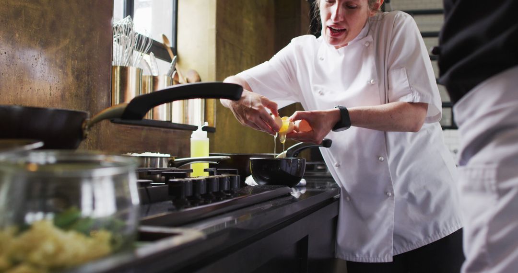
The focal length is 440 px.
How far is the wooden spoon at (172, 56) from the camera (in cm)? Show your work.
Opposite edges: (161, 35), (183, 83)
Physical span across the view ≈ 37.8 cm
Span in pixels = √((183 - 161)² + (83 - 35)²) = 53 px
Depth = focal length × physical span / span in pixels = 440 × 37.8 / 53 = 313.8 cm
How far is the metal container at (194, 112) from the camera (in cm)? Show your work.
Opposite edges: (196, 98), (196, 125)
Physical span across the view ≈ 18.2 cm
Span in pixels = 125 - 98 = 27 px
Depth = focal length × physical span / span in pixels = 440 × 18.2 / 27 = 296.6 cm
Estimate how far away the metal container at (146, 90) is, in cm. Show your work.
Opposite edges: (148, 74), (146, 119)
Physical span across the view ≈ 23.4 cm
Span in pixels = √((148 - 146)² + (119 - 74)²) = 45 px
Depth = focal length × physical span / span in pixels = 440 × 23.4 / 45 = 228.8 cm
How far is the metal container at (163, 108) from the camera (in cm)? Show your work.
Opposite edges: (164, 75), (162, 121)
Physical span across the view ≈ 25.8 cm
Span in pixels = √((164 - 162)² + (121 - 75)²) = 46 px
Depth = focal length × physical span / span in pixels = 440 × 25.8 / 46 = 246.8 cm
